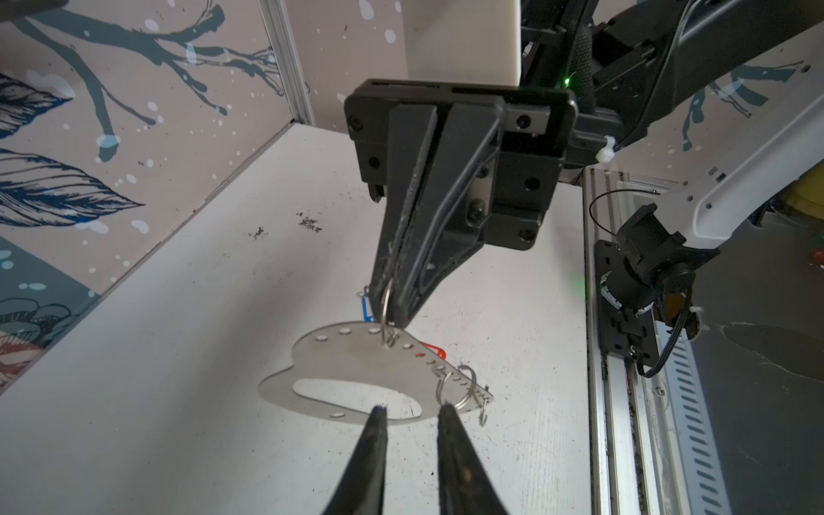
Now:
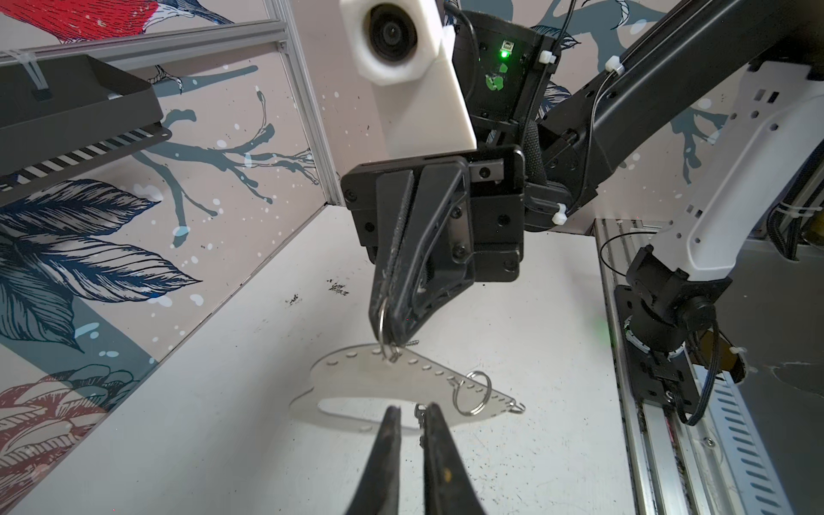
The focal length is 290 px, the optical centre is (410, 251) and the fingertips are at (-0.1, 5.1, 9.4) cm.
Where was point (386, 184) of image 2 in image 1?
[402, 120]
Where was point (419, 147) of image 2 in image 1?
[449, 71]
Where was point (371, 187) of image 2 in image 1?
[381, 118]
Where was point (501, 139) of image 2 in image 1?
[538, 53]
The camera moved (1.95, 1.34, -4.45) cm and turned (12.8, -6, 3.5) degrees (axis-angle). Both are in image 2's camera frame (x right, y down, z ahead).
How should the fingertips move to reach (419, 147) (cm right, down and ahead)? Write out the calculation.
Same point in image 1: (449, 71)
Lens distortion: small
Corrected for the turn = (449, 71) rotated by (-12.8, 6, -3.5) degrees = (467, 146)
Parallax in x = 467 − 419 = 48 px
Pixels from centre = 467 − 410 = 57 px
Depth = (focal length × move right − pixels from centre × move ahead) / parallax = (290 × 1.95 − 57 × (-4.45)) / 48 = (565.5 − (-253.65)) / 48 = 819.15 / 48 = 17.1 cm
Right of the camera ≈ 0.6 cm
Down from the camera ≈ -5.7 cm
Offset = (right, down, depth) − fingertips = (0.6, -5.7, 17.1) − (-0.1, 5.1, 9.4) = (0.7, -10.8, 7.7) cm
Between the fingers? no
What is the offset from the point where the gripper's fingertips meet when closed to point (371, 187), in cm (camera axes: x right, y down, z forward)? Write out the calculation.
Same point in image 1: (381, 118)
Lens distortion: small
Corrected for the turn = (381, 118) rotated by (-12.8, 6, -3.5) degrees = (407, 192)
Parallax in x = 407 − 371 = 36 px
Pixels from centre = 407 − 410 = -3 px
Depth = (focal length × move right − pixels from centre × move ahead) / parallax = (290 × 1.95 − (-3) × (-4.45)) / 36 = (565.5 − 13.35) / 36 = 552.15 / 36 = 15.3 cm
Right of the camera ≈ -2.1 cm
Down from the camera ≈ -3.2 cm
Offset = (right, down, depth) − fingertips = (-2.1, -3.2, 15.3) − (-0.1, 5.1, 9.4) = (-2.0, -8.3, 5.9) cm
Between the fingers? no
